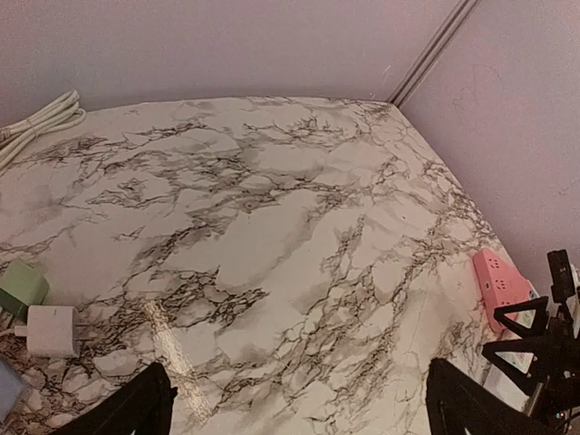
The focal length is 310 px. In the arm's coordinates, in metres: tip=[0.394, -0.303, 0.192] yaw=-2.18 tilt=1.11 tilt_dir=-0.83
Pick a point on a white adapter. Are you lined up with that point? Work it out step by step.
White adapter: at (49, 331)
Going straight down, the gripper lands at: (213, 401)
Error right in the image ≈ -0.145 m
Error up in the image ≈ 0.027 m
Image right, in the arm's axes = (cos(yaw), sin(yaw)) = (cos(-2.18), sin(-2.18)) = (-0.572, -0.820)
Image up, in the arm's axes = (-sin(yaw), cos(yaw)) = (0.820, -0.572)
Move = error right × image right + error up × image up = -0.145 × (-0.572, -0.820) + 0.027 × (0.820, -0.572) = (0.105, 0.103) m
Goal = tip + move = (0.394, -0.303) + (0.105, 0.103) = (0.499, -0.200) m
Length of the move = √(0.105² + 0.103²) = 0.147 m
Lined up (within 0.02 m)? 0.147 ≥ 0.02, so no
